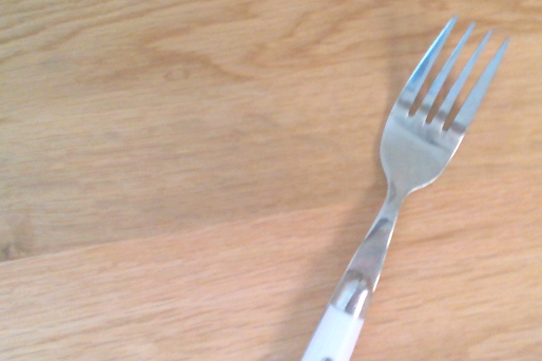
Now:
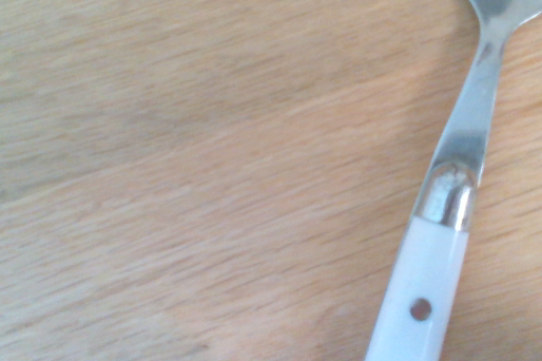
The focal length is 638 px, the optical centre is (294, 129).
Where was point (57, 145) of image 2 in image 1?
[91, 220]
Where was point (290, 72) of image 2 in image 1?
[260, 194]
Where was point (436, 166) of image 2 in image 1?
[348, 273]
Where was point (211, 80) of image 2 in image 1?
[205, 191]
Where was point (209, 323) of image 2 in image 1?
[182, 355]
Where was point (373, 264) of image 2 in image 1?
[297, 329]
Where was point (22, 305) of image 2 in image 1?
[53, 327]
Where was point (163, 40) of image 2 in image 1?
[176, 159]
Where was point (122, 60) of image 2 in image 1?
[145, 168]
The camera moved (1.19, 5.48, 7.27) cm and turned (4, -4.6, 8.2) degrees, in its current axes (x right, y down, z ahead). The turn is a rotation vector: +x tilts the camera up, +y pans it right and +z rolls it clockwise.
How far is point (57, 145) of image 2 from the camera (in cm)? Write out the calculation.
In image 1: (91, 220)
Lens distortion: small
Without the rotation = (91, 220) rotated by (-4, 4.6, -8.2) degrees = (162, 288)
Shift in y = 288 − 145 = 143 px
Pixels from centre = 288 − 129 = 159 px
Depth = (focal length × move down − pixels from centre × move ahead) ÷ shift = (638 × 5.48 − 159 × 7.27) ÷ 143 = (3496.24 − 1155.93) ÷ 143 = 2340.31 ÷ 143 = 16.4 cm
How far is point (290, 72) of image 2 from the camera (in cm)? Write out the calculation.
In image 1: (260, 194)
Lens distortion: small
Without the rotation = (260, 194) rotated by (-4, 4.6, -8.2) degrees = (324, 240)
Shift in y = 240 − 72 = 168 px
Pixels from centre = 240 − 129 = 111 px
Depth = (focal length × move down − pixels from centre × move ahead) ÷ shift = (638 × 5.48 − 111 × 7.27) ÷ 168 = (3496.24 − 806.97) ÷ 168 = 2689.27 ÷ 168 = 16.0 cm
